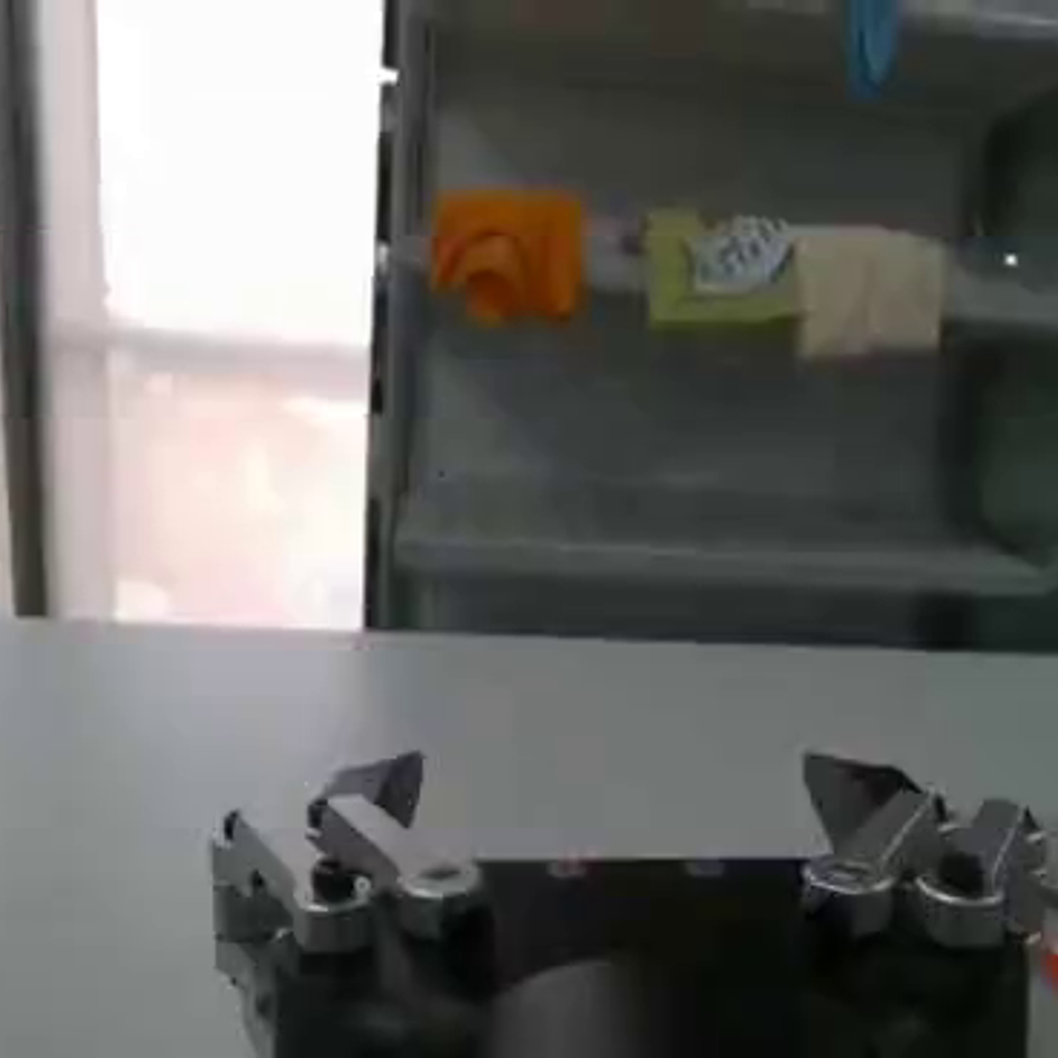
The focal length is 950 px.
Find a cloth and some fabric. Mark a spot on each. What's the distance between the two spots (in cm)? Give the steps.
Cloth: at (510, 234), depth ≈ 112.2 cm
Fabric: at (875, 268), depth ≈ 118.8 cm
Offset in the image plane ≈ 45.5 cm
Depth offset = 118.8 − 112.2 = 6.6 cm
Distance = √(offset in the image plane² + depth offset²) = √(45.5² + 6.6²) = 46.0 cm
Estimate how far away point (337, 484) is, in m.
1.776
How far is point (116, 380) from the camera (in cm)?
172.8
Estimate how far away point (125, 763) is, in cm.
45.9
